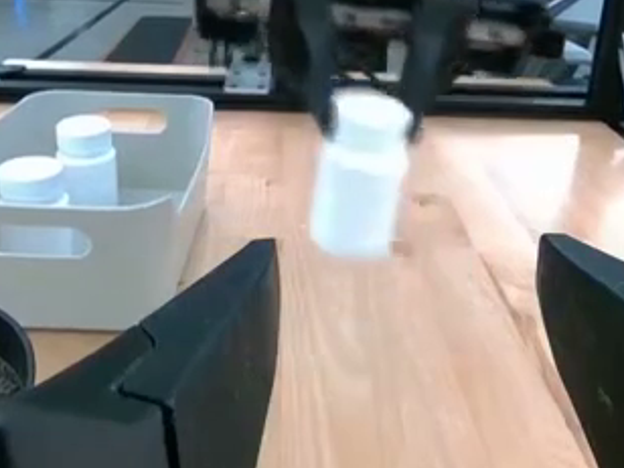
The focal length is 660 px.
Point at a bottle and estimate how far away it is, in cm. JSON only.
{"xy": [363, 167], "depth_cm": 27.7}
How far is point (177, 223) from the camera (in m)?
0.38
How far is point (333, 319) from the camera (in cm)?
40.3
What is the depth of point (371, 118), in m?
0.28
